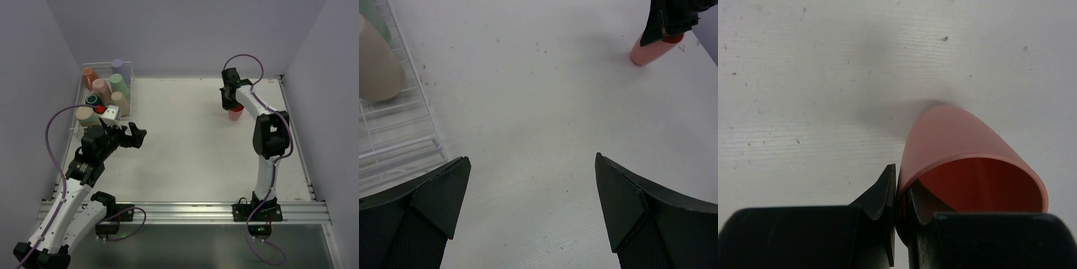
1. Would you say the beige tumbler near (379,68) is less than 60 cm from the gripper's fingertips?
yes
